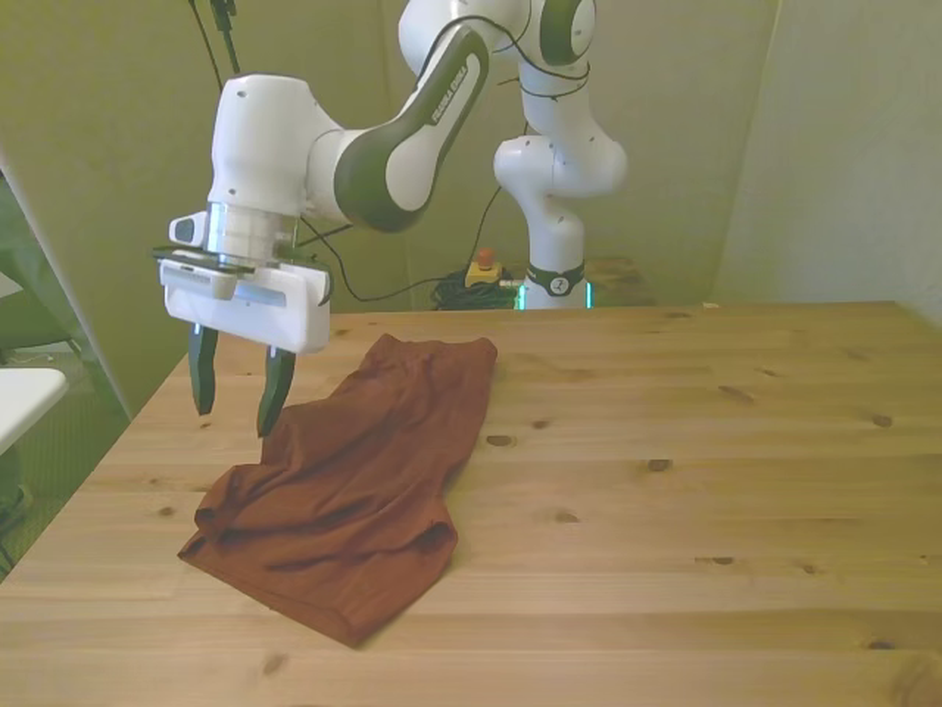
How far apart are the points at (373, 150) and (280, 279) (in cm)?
14.8
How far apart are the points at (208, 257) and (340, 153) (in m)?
0.170
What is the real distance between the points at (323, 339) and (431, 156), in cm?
21.2
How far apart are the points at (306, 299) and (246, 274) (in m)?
0.073
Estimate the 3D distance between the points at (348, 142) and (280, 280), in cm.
14.9
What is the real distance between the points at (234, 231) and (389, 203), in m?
0.146
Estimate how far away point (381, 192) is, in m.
0.536
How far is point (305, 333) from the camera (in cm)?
54.1
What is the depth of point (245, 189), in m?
0.534
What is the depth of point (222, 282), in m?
0.584
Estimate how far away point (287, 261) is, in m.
0.560
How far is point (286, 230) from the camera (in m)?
0.562
